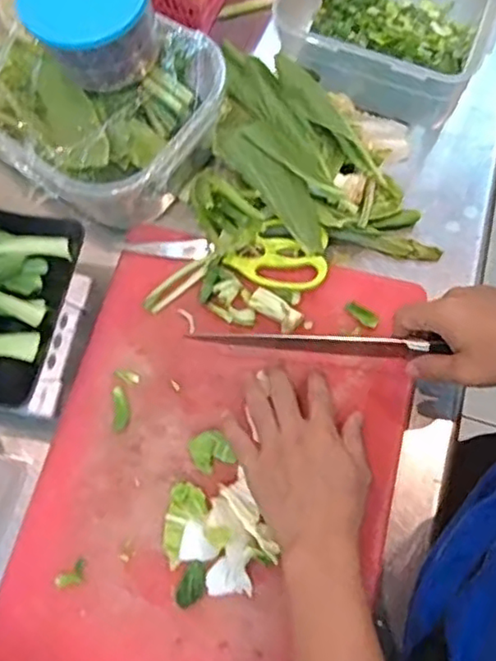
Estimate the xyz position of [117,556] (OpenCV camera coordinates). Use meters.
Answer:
(-0.107, 0.184, 0.564)

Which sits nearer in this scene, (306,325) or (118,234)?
(306,325)

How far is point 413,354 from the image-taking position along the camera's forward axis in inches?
20.53

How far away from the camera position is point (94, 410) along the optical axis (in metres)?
0.594

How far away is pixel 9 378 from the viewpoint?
55.7cm

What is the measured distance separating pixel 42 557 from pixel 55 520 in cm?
2.9

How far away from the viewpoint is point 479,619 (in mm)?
406

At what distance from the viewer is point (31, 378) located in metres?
0.560

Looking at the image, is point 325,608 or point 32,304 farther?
point 32,304

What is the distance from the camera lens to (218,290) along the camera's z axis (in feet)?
1.992

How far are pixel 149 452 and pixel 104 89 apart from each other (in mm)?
339

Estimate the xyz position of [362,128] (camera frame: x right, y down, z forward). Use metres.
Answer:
(0.119, -0.211, 0.645)

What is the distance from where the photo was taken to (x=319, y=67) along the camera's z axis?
63.2 cm

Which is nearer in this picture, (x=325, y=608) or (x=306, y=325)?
(x=325, y=608)

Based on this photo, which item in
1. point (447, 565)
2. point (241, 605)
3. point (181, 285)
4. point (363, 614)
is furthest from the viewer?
point (181, 285)

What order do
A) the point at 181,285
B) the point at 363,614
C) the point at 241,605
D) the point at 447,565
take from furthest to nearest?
1. the point at 181,285
2. the point at 241,605
3. the point at 447,565
4. the point at 363,614

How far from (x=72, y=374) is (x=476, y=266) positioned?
0.406 meters

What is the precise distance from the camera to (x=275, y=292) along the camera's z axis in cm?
61.1

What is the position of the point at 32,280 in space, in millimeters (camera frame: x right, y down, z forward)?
(-188, -47, 581)

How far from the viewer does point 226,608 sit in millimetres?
549

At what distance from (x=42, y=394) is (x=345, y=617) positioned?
0.334 meters

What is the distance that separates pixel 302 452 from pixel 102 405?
0.197m

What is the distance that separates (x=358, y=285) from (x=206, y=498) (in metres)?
0.236
